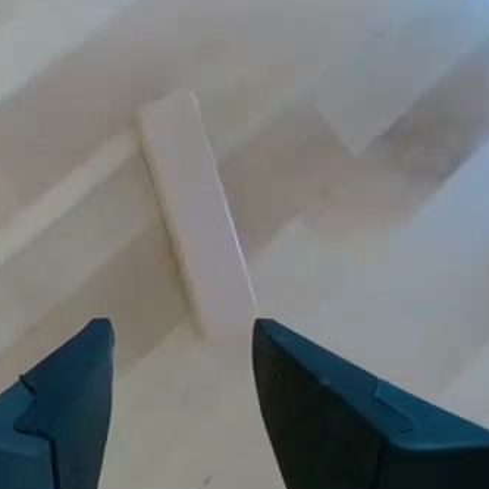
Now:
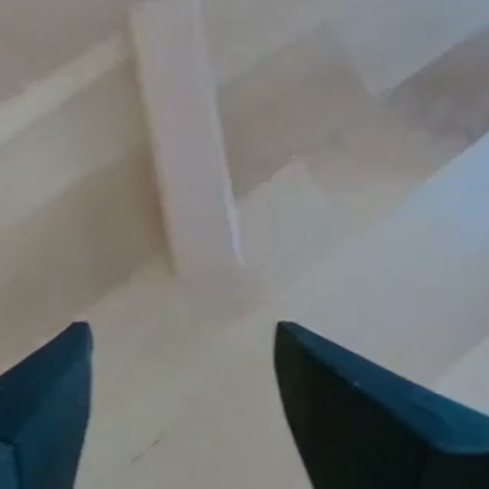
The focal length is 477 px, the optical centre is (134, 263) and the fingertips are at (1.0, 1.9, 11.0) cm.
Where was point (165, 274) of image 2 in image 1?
[193, 336]
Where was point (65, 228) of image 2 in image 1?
[99, 304]
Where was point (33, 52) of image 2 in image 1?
[55, 154]
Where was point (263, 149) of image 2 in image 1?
[266, 210]
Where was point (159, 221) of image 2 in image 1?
[181, 286]
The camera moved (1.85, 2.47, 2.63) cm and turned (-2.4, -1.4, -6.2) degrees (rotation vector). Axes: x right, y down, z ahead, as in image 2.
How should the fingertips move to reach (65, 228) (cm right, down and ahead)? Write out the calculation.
Match in image 1: (99, 304)
Lens distortion: small
Without the rotation = (99, 304) rotated by (2.4, 1.4, 6.2) degrees = (108, 281)
Shift in y = 281 - 228 = 53 px
Pixels from centre = 281 - 263 = 18 px
Depth = (focal length * move down - pixels from centre * move ahead) / shift = (477 * 2.47 - 18 * 2.63) / 53 = (1178.19 - 47.34) / 53 = 1130.85 / 53 = 21.3 cm
Right of the camera = (x - centre x) * depth / focal length = (65 - 134) * 21.3 / 477 = -3.1 cm
Down from the camera = (y - centre y) * depth / focal length = (228 - 263) * 21.3 / 477 = -1.6 cm
From the fingertips = (right, down, depth) - fingertips = (-3.1, -1.6, 21.3) - (1.0, 1.9, 11.0) = (-4.1, -3.5, 10.3) cm
Between the fingers? no
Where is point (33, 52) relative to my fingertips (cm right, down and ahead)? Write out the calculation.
Match in image 1: (55, 154)
Lens distortion: small
Without the rotation = (55, 154) rotated by (2.4, 1.4, 6.2) degrees = (80, 126)
Shift in y = 126 - 52 = 74 px
Pixels from centre = 126 - 263 = -137 px
Depth = (focal length * move down - pixels from centre * move ahead) / shift = (477 * 2.47 - (-137) * 2.63) / 74 = (1178.19 - (-360.31)) / 74 = 1538.5 / 74 = 20.8 cm
Right of the camera = (x - centre x) * depth / focal length = (33 - 134) * 20.8 / 477 = -4.4 cm
Down from the camera = (y - centre y) * depth / focal length = (52 - 263) * 20.8 / 477 = -9.2 cm
From the fingertips = (right, down, depth) - fingertips = (-4.4, -9.2, 20.8) - (1.0, 1.9, 11.0) = (-5.4, -11.1, 9.8) cm
Between the fingers? no
